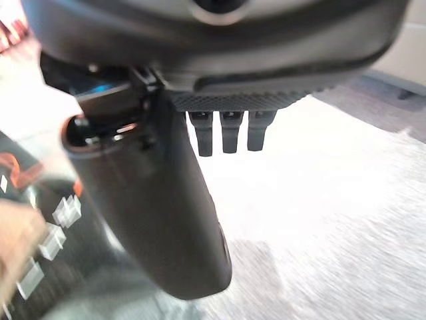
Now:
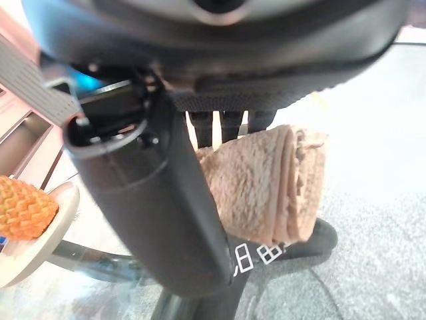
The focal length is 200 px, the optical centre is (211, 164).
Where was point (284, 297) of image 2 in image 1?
out of view
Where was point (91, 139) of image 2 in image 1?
on the gripper
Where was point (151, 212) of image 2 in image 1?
on the gripper
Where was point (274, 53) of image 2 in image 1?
on the gripper
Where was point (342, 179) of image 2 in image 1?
hidden
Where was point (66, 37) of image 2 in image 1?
on the gripper
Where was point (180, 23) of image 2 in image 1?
on the gripper
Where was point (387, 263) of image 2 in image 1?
[222, 306]
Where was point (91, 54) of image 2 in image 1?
on the gripper
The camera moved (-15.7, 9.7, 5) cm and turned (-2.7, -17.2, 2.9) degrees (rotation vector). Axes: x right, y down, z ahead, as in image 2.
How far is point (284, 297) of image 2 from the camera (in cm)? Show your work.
Match in image 1: out of view, so can't triangulate
Depth ≈ 41.7 cm
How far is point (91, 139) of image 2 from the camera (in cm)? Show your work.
Match in image 1: it moves with the camera, so can't triangulate
Depth ≈ 6.4 cm
